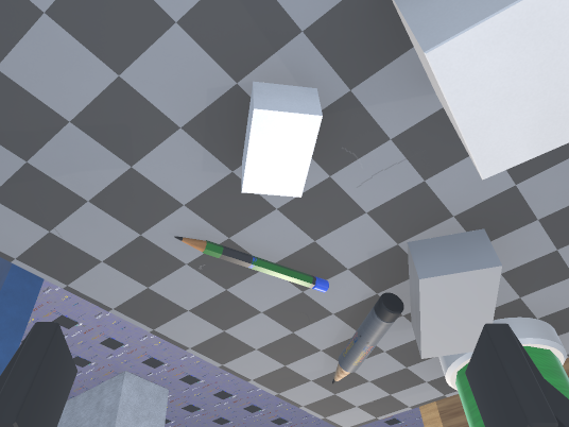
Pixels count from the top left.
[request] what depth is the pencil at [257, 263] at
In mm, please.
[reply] Approx. 292 mm
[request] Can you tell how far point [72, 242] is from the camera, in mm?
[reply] Approx. 279 mm
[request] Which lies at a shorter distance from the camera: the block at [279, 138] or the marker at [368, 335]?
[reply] The block
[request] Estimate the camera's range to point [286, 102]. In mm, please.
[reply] Approx. 204 mm
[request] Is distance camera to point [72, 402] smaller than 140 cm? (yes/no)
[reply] No
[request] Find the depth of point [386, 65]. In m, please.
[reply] Approx. 0.210 m
